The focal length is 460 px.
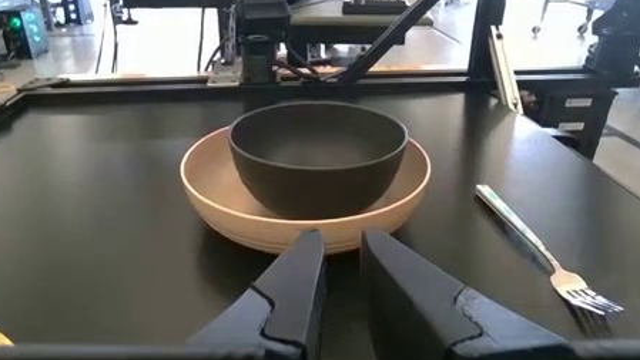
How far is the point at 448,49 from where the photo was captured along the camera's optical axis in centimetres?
87.0

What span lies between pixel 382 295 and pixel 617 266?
34.8cm

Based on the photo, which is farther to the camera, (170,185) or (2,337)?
(170,185)

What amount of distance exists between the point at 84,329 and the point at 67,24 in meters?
5.877

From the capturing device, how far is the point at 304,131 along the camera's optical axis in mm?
458

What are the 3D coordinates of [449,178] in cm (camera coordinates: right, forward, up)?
(13.5, 48.8, 0.2)

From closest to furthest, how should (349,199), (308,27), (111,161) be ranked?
(349,199), (111,161), (308,27)

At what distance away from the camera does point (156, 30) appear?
3.944ft

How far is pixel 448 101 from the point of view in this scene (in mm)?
706

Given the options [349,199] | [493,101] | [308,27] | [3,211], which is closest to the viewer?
[349,199]

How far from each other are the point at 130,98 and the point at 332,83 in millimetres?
331

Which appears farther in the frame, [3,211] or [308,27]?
[308,27]

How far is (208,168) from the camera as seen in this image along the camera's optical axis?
426mm

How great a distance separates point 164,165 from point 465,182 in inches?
12.91

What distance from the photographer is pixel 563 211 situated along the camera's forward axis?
429 mm

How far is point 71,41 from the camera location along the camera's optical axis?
5023 millimetres

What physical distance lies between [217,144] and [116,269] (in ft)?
0.497

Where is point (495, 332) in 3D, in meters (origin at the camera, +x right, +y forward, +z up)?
(0.023, 0.061, -0.020)

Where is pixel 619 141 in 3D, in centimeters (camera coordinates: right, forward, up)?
(179.8, 282.0, 23.2)

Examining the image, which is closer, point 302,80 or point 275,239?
point 275,239

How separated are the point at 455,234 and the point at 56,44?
568.5cm

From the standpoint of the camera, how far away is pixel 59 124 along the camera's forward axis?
64.2 centimetres

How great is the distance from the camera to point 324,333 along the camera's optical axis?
0.300 metres
